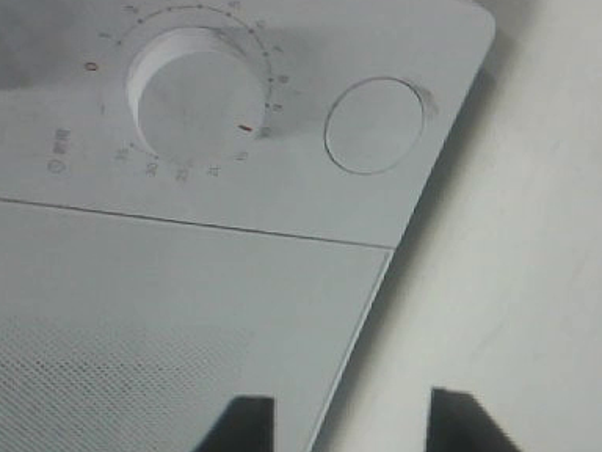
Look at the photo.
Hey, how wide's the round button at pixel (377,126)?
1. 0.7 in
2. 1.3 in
2. 1.3 in
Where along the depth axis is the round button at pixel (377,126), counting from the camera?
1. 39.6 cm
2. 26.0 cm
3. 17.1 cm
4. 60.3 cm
2. 26.0 cm
